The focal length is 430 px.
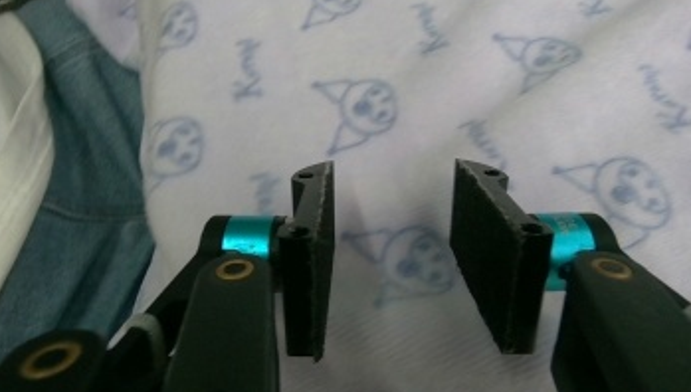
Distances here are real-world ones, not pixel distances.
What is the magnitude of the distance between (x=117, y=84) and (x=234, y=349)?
28.2cm

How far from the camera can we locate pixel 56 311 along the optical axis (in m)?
0.204

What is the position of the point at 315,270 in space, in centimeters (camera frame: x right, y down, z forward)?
(-0.5, 1.3, 7.6)

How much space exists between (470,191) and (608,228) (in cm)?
2.7

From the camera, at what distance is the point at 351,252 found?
0.143 m

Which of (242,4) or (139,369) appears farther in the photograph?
(242,4)

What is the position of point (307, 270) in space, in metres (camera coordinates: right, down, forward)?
(-0.006, 0.013, 0.075)

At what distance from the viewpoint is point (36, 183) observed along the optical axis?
0.213 m

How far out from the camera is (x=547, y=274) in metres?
0.075

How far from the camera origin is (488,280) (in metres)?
0.087

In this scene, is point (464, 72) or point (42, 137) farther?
point (42, 137)

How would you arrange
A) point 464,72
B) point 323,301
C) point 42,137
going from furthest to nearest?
point 42,137, point 464,72, point 323,301

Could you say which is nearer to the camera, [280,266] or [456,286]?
[280,266]

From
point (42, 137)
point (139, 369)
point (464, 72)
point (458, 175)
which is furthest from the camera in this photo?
point (42, 137)

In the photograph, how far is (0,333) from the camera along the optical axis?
0.189m

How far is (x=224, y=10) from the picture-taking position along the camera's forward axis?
18.3 centimetres

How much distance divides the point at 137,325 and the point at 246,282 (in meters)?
0.017

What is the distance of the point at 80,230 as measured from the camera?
229mm

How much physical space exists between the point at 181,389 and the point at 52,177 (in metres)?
0.237

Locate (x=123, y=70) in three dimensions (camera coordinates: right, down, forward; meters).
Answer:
(-0.148, -0.084, 0.286)

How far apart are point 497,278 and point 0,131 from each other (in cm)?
25.2

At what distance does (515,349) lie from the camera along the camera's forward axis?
8.1cm
